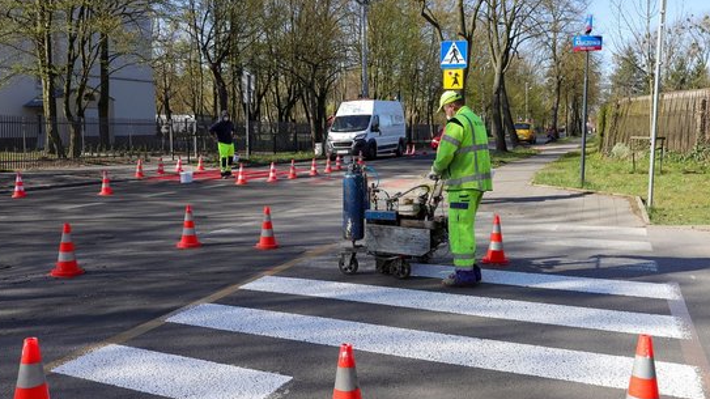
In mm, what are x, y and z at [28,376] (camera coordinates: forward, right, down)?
(3236, -1616, 872)

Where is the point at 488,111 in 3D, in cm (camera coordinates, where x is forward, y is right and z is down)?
(6634, 1387, -911)

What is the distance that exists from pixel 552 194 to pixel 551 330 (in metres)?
10.2

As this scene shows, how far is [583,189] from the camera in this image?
15.4 metres

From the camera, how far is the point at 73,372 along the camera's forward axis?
4.56 meters

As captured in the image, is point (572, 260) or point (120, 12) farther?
point (120, 12)

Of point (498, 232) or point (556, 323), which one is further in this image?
point (498, 232)

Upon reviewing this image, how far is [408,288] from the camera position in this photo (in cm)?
678

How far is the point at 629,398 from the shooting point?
3226 mm

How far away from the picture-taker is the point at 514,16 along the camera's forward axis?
36.2 metres

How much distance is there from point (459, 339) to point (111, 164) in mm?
24538

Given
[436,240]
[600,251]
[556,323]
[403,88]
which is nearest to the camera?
[556,323]

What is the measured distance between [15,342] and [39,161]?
21963 mm

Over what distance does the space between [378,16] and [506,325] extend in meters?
43.1

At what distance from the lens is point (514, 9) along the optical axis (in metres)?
35.9

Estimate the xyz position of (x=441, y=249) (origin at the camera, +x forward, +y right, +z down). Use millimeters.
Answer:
(8880, 1193, 684)

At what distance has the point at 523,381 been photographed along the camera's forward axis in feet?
14.4

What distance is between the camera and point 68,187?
1871 cm

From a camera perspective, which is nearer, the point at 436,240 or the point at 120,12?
the point at 436,240

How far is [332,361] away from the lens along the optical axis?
472 cm

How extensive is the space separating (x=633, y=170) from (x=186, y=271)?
16046 mm

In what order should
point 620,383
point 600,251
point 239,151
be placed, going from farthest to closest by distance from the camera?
point 239,151 > point 600,251 > point 620,383

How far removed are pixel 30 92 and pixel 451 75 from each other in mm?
34607
